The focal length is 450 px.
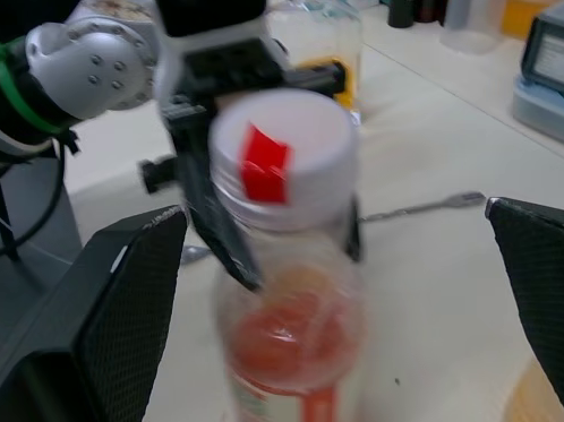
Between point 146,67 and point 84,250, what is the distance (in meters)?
0.198

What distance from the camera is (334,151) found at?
106 millimetres

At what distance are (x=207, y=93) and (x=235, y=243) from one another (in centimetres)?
6.7

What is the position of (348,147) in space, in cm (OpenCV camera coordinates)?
(1.6, -1.6, 10.7)

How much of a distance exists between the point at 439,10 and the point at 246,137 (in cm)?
58.2

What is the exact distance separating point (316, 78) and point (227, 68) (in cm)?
3.7

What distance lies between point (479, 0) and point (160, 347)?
0.553 metres

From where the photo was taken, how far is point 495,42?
533 millimetres

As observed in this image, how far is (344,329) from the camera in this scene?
158 millimetres

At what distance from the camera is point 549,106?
0.387 metres

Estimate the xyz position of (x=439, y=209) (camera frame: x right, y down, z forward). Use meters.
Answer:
(0.127, -0.001, 0.355)

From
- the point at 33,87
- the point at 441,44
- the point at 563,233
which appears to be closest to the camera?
the point at 563,233

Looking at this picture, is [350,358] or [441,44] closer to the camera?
[350,358]

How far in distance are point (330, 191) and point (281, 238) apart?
0.021m

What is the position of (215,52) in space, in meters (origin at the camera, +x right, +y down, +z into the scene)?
(-0.028, -0.067, 0.183)

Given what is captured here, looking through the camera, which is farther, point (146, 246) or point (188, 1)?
point (188, 1)

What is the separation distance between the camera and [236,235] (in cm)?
13.6

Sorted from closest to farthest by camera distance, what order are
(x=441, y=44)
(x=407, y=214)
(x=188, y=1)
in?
1. (x=188, y=1)
2. (x=407, y=214)
3. (x=441, y=44)

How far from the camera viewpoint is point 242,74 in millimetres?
173

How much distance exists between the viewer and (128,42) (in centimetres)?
23.6

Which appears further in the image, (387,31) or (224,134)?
(387,31)

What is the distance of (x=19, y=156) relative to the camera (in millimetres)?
274

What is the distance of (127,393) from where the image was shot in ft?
0.231
